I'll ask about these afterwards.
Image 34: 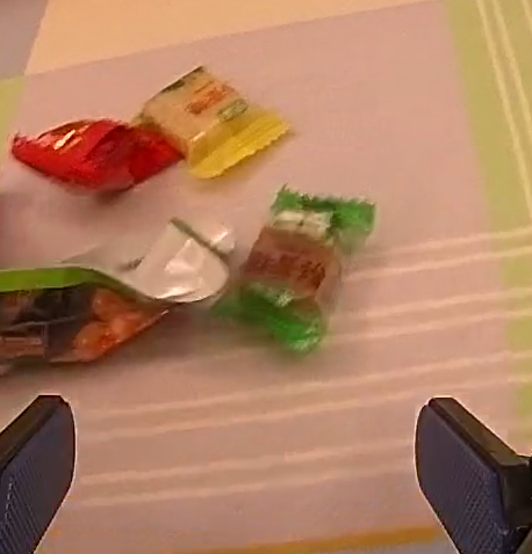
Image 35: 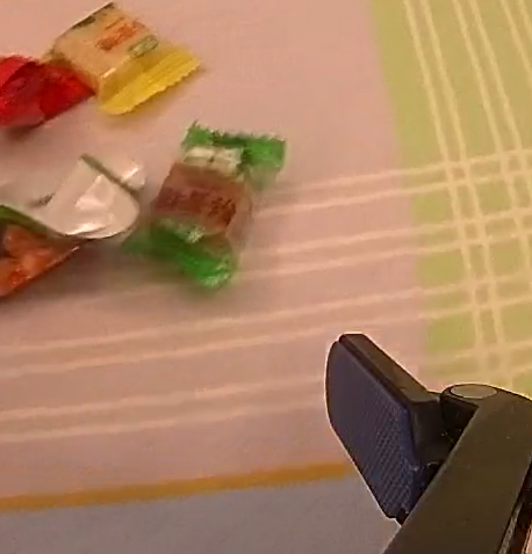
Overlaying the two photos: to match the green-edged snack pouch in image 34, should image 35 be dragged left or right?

right

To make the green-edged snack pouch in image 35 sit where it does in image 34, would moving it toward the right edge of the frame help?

yes

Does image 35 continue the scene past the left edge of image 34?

no

